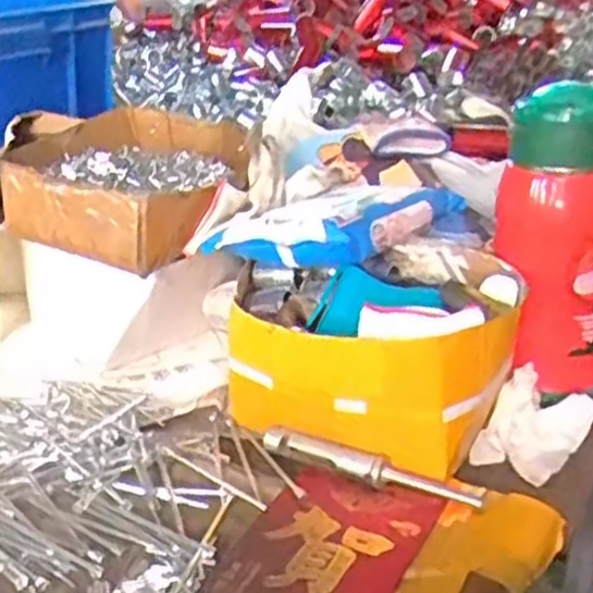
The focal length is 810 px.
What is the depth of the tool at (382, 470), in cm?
48.8
